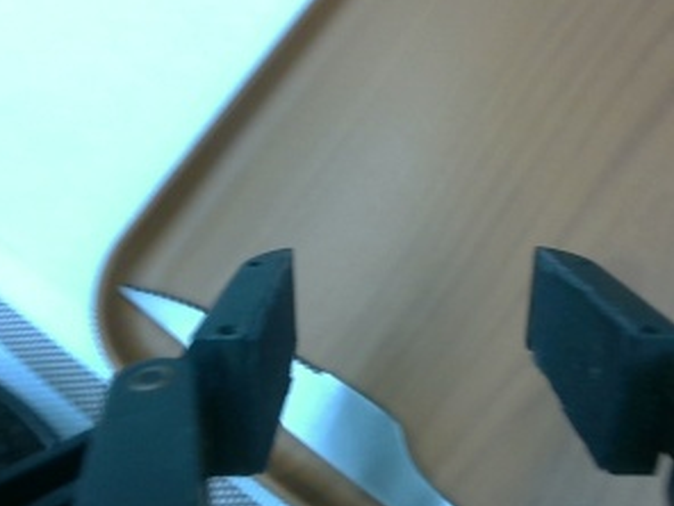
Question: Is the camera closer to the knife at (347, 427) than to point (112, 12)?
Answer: yes

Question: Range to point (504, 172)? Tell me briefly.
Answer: 16.9 cm or so.

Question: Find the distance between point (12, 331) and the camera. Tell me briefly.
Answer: I'd say 17.8 cm.

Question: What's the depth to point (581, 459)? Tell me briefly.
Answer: It's 13.9 cm away.

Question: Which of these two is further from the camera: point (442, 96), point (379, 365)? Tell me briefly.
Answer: Point (442, 96) lies farther out.

